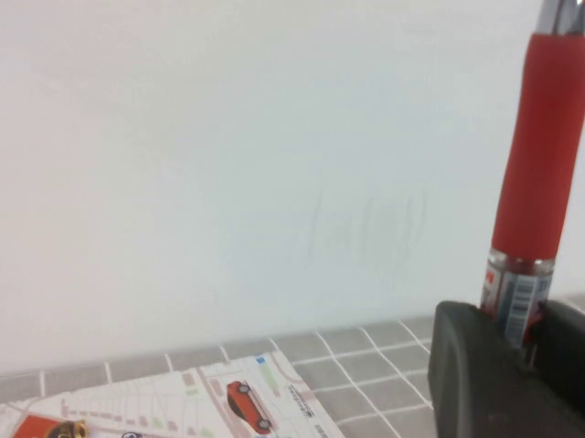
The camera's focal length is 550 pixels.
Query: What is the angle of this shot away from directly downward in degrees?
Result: 67
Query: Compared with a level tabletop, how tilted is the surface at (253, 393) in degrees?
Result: 2
